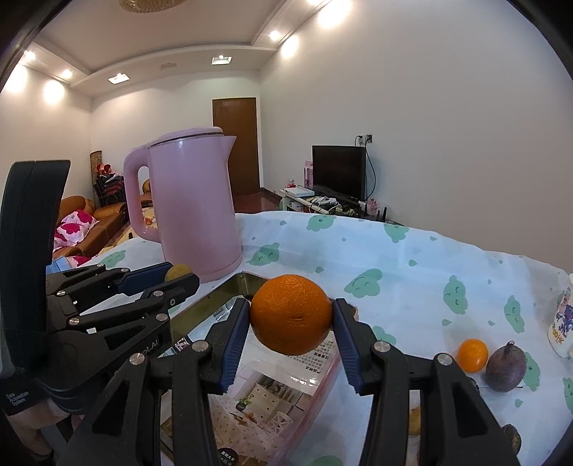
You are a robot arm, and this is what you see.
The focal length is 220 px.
**pos of the pink kettle relative to cam, x right, y down, z forward, in centimetres**
(-13.3, -2.1, 29.5)

